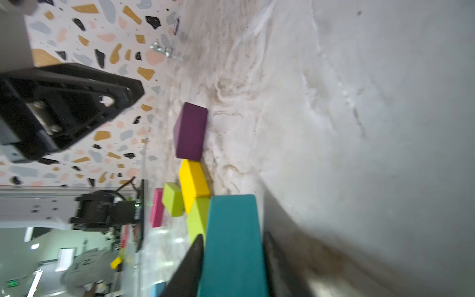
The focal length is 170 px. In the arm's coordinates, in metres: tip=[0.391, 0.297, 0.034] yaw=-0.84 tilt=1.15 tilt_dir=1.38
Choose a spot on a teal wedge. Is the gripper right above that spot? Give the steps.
Teal wedge: at (233, 213)
Where the gripper would land: (235, 242)
Error right in the image: about 0.005 m
Error up in the image: about 0.014 m
Image right, in the arm's axes = (cos(yaw), sin(yaw)) = (cos(-0.84), sin(-0.84)) = (0.667, -0.745)
Image up, in the arm's axes = (-sin(yaw), cos(yaw)) = (0.745, 0.667)
Move = error right * image right + error up * image up = 0.005 * (0.667, -0.745) + 0.014 * (0.745, 0.667) = (0.014, 0.006) m
Goal = tip + move = (0.391, 0.297) + (0.014, 0.006) = (0.405, 0.303) m
Distance to move = sqrt(0.014^2 + 0.006^2) = 0.015 m
Lined up (within 0.02 m)? 0.015 < 0.02, so yes
